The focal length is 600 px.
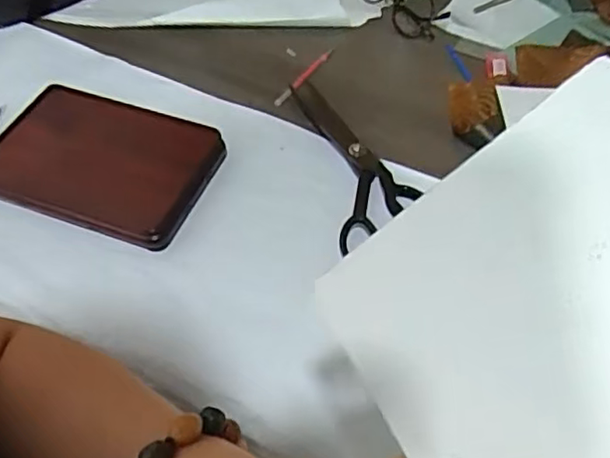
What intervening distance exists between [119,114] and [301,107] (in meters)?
0.178

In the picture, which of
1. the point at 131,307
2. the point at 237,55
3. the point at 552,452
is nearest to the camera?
the point at 552,452

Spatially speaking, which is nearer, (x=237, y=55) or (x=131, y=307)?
(x=131, y=307)

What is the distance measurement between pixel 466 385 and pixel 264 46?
0.572 metres

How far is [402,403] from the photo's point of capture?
196 mm

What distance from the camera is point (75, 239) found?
50.6cm

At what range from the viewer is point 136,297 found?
0.477 m

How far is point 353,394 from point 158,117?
31.4 centimetres

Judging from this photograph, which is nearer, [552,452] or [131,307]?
[552,452]

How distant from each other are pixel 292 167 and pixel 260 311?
16.1 centimetres

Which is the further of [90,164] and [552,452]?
[90,164]

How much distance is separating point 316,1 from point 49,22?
1.001 ft

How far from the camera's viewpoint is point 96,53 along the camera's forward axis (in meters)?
0.662

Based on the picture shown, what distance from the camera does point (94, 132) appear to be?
54.0 centimetres

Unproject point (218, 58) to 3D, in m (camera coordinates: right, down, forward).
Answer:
(-0.097, -0.188, 0.676)

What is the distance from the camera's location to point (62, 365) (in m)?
0.315

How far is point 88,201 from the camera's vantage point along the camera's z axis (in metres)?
0.493

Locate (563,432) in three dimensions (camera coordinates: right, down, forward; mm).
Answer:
(72, 57, 168)

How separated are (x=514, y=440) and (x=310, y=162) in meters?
0.413

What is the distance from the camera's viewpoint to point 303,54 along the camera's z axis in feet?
2.238

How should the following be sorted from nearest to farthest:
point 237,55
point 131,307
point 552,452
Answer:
point 552,452 < point 131,307 < point 237,55

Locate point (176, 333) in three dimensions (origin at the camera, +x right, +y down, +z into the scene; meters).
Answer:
(-0.099, 0.081, 0.456)

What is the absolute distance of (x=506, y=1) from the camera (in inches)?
28.37
